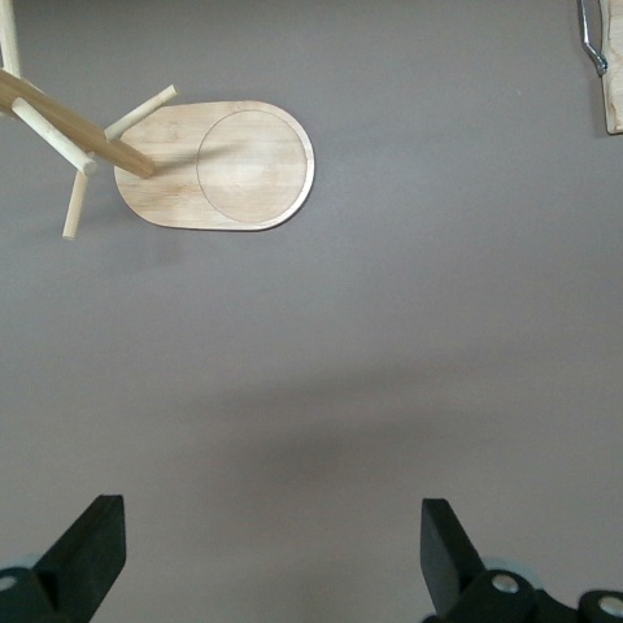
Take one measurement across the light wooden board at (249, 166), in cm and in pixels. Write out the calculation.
Physical span ≈ 17.1 cm
Edges: (156, 166), (313, 166)
Span in the image = 313 − 156 = 157 px
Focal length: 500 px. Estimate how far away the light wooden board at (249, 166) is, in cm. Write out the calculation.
Distance from the camera = focal length × physical span / span in the image = 500 × 17.1 / 157 = 54.5 cm
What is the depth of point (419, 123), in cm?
53.3
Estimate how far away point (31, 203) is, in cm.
56.5
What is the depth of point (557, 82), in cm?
52.1
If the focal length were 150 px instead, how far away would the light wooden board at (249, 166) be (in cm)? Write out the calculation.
Distance from the camera = focal length × physical span / span in the image = 150 × 17.1 / 157 = 16.3 cm
